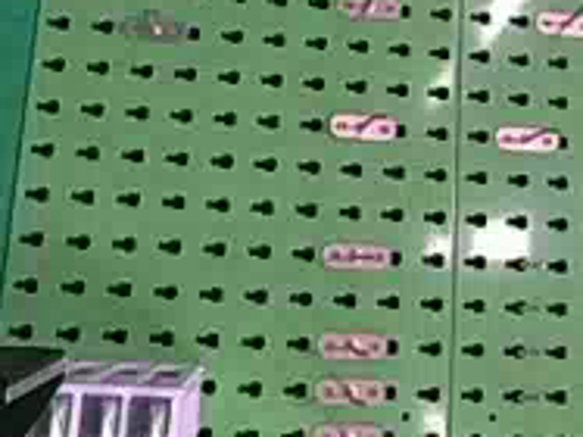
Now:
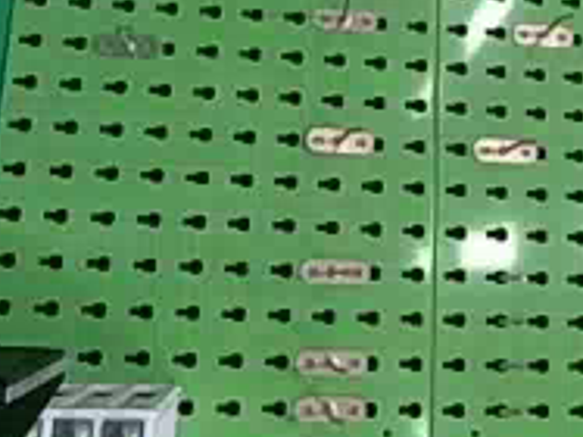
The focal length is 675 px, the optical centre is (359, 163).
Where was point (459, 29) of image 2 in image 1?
[483, 17]
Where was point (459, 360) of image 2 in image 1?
[478, 346]
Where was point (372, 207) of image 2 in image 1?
[394, 193]
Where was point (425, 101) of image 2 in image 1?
[447, 88]
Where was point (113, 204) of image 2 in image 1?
[139, 186]
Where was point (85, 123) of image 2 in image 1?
[112, 106]
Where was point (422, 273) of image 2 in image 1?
[442, 259]
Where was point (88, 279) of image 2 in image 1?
[115, 260]
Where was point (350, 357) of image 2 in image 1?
[370, 340]
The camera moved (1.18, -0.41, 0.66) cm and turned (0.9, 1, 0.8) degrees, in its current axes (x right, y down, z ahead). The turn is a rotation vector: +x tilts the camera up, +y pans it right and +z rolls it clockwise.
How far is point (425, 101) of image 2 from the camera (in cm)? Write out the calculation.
Same point in image 1: (447, 88)
Lens distortion: small
Without the rotation = (447, 88) rotated by (-0.9, -1, -0.8) degrees = (434, 98)
Shift in x = 434 − 425 = 9 px, too small to triangulate
Depth ≈ 80.9 cm
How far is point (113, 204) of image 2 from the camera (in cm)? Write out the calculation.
Same point in image 1: (139, 186)
Lens distortion: small
Without the rotation = (139, 186) rotated by (-0.9, -1, -0.8) degrees = (126, 200)
Shift in x = 126 − 113 = 13 px
Pixels from centre = 126 − 359 = -233 px
Depth = (focal length × move right − pixels from centre × move ahead) / shift = (675 × 1.18 − (-233) × 0.66) / 13 = (796.5 − (-153.78)) / 13 = 950.28 / 13 = 73.1 cm
